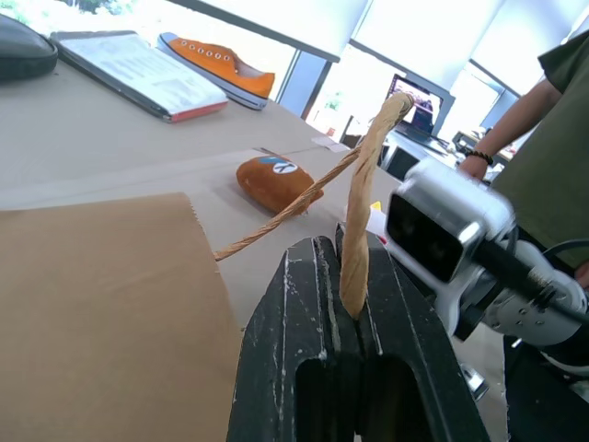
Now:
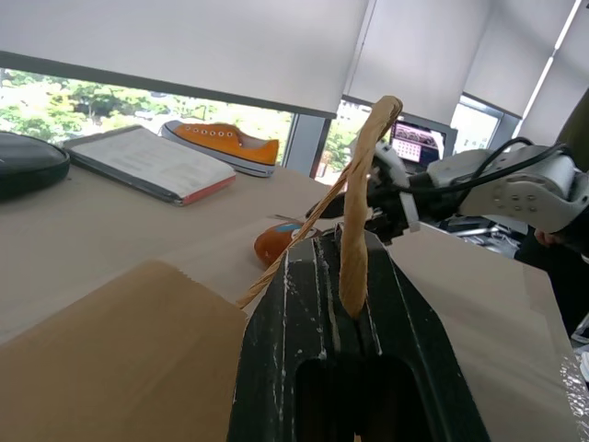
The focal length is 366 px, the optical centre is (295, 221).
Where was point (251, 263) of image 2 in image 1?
[232, 190]
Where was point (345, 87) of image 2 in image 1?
[354, 30]
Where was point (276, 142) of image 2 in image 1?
[272, 75]
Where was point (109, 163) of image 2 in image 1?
[99, 65]
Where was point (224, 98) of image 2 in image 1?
[224, 17]
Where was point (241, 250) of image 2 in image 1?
[223, 176]
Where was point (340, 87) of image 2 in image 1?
[349, 30]
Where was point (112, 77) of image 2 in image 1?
out of view
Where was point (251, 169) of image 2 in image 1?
[244, 99]
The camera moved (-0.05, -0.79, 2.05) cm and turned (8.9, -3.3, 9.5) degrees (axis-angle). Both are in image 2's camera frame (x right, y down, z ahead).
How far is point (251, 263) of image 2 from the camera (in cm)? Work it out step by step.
In image 1: (232, 190)
Lens distortion: small
Corrected for the turn = (232, 190) rotated by (-8.9, 3.3, -9.5) degrees = (254, 256)
Disparity in y = 256 − 263 = -7 px, too small to triangulate
Depth by eye ≈ 40.1 cm
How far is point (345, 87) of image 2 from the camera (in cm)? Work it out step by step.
In image 1: (354, 30)
Lens distortion: small
Corrected for the turn = (354, 30) rotated by (-8.9, 3.3, -9.5) degrees = (345, 88)
Disparity in y = 88 − 87 = 1 px, too small to triangulate
Depth by eye ≈ 161.2 cm
